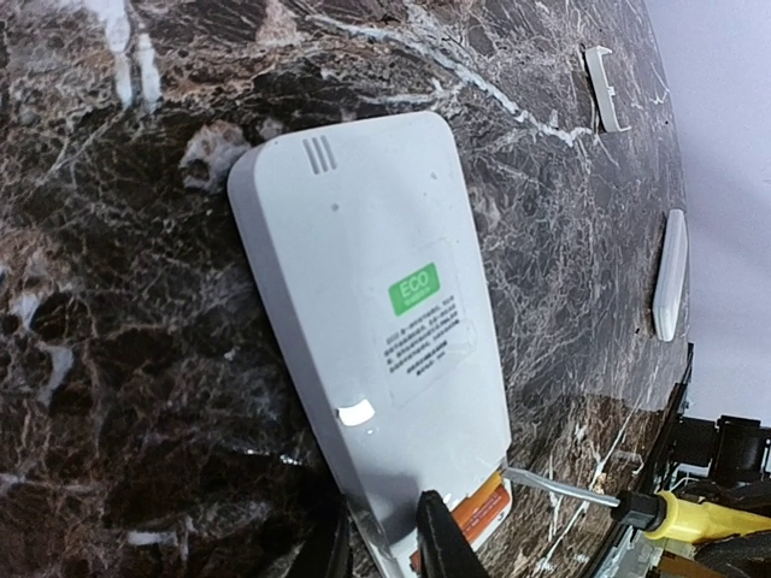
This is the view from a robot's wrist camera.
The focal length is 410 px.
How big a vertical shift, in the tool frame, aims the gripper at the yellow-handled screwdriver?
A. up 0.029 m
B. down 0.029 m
B
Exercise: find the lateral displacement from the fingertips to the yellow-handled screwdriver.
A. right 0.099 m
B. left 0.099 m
A
